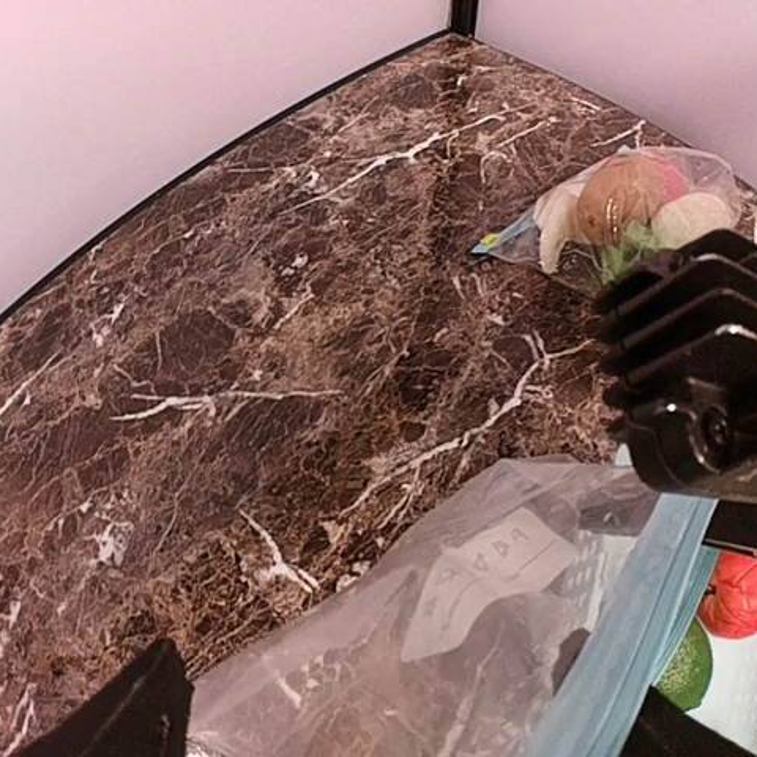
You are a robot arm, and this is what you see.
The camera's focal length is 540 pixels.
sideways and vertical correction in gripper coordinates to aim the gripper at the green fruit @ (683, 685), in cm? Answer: right by 16.9 centimetres, down by 15.0 centimetres
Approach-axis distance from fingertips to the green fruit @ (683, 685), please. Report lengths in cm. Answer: about 7.4 centimetres
